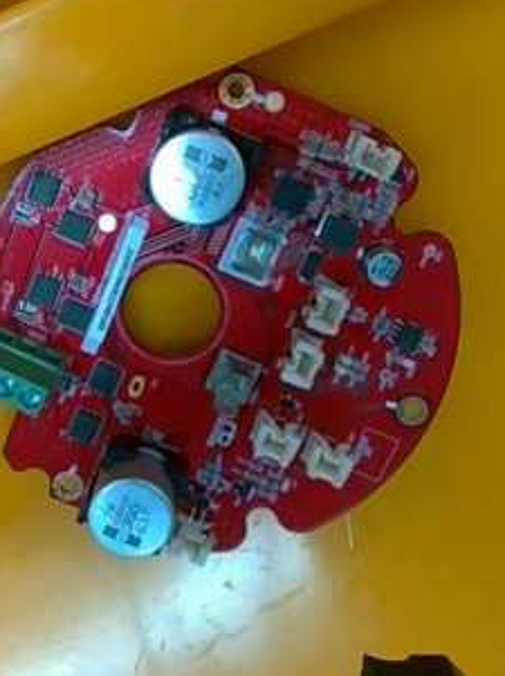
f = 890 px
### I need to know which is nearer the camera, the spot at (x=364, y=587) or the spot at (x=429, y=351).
the spot at (x=429, y=351)

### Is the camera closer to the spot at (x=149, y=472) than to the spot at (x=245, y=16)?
nope

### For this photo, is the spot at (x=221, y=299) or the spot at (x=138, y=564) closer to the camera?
the spot at (x=221, y=299)

